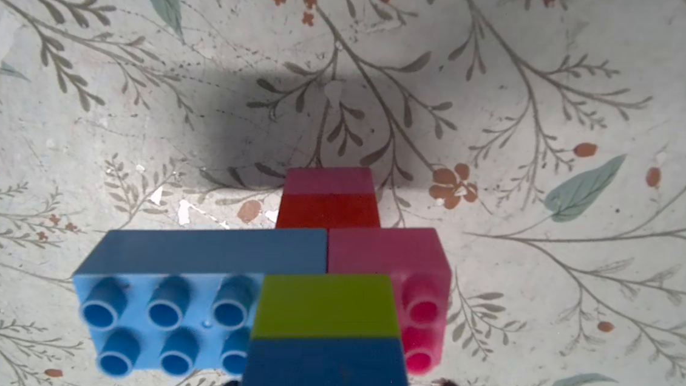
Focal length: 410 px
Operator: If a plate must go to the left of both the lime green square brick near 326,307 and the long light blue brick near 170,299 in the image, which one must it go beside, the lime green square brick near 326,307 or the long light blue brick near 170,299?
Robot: the long light blue brick
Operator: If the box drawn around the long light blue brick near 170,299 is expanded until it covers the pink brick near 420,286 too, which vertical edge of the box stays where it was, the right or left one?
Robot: left
